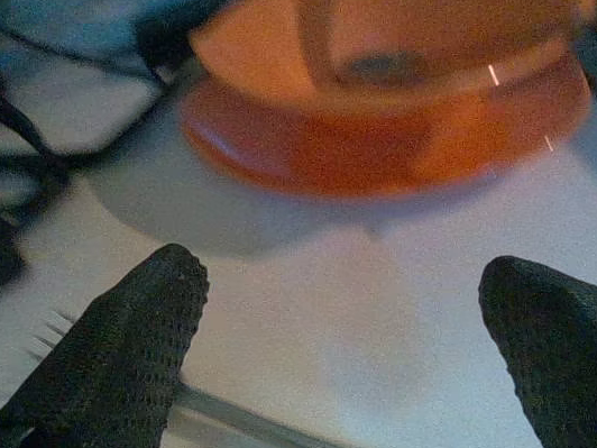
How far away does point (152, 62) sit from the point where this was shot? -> Its depth is about 37.4 cm.
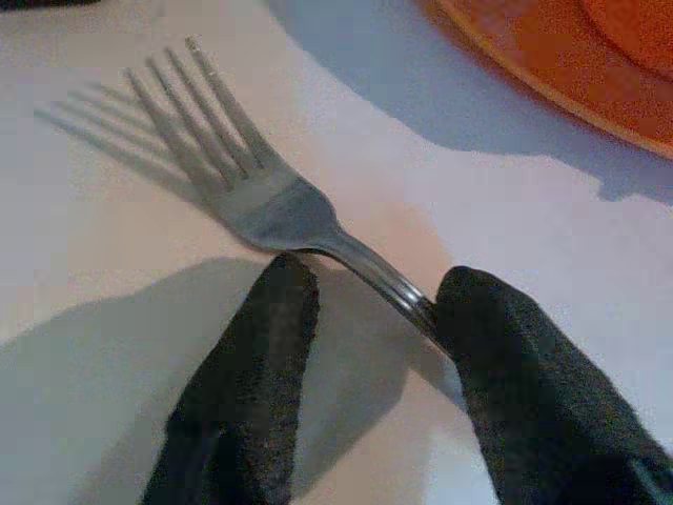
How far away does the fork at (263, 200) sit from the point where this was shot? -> Its depth is about 11.3 cm.
